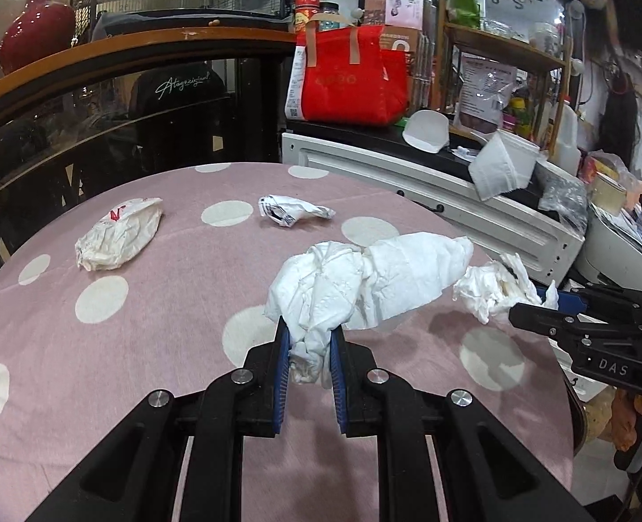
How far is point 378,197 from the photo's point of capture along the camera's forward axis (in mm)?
402

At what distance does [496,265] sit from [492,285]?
0.018 metres

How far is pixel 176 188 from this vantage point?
1.328 ft

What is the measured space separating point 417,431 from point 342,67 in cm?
68.2

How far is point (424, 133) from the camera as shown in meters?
0.530

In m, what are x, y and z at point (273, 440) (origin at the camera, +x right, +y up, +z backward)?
(-0.029, -0.113, -0.143)

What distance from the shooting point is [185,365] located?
0.176m

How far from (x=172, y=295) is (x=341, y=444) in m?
0.194

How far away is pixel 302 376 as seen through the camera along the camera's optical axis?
12.2cm

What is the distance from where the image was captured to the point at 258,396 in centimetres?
7.2

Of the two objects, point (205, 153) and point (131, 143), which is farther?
point (205, 153)

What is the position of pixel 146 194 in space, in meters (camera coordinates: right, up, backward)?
(-0.297, 0.113, -0.388)

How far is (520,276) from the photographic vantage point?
6.56 inches

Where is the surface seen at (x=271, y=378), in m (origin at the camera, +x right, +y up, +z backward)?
(-0.015, -0.036, -0.078)

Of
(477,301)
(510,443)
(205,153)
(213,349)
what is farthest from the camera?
(205,153)

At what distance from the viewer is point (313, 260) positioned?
0.131 metres

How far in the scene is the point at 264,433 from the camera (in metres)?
0.063

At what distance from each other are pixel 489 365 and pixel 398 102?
636mm

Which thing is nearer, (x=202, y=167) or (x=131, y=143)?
(x=202, y=167)

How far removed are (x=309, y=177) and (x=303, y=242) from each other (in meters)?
0.189

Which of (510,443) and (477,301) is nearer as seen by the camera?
(510,443)

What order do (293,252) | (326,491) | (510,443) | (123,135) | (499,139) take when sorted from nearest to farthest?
(510,443), (326,491), (293,252), (499,139), (123,135)

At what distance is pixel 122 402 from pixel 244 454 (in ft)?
0.330
